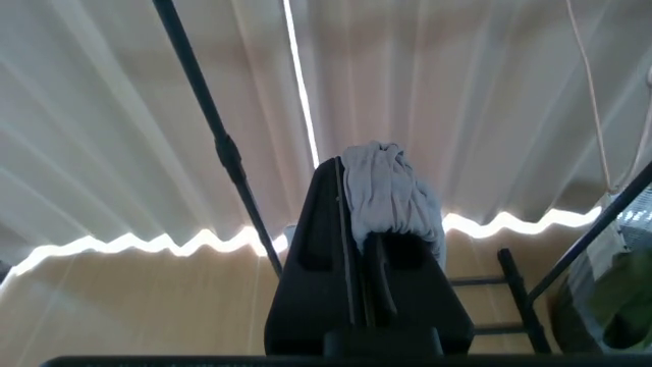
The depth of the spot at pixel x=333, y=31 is 67 cm.
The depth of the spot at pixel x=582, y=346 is 87 cm.
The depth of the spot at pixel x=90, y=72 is 75 cm.
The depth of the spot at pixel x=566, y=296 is 94 cm.
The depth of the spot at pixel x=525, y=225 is 121 cm.
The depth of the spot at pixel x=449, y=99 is 79 cm.
